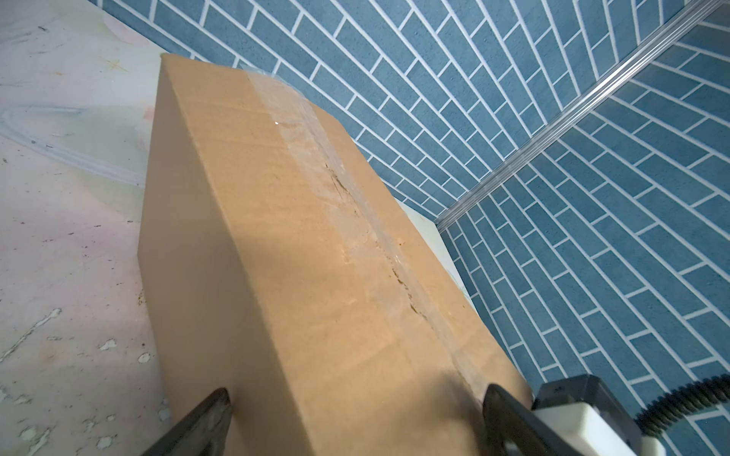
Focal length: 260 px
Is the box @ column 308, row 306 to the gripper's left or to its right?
left

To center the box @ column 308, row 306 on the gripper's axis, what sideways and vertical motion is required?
0.015 m left, 0.032 m up

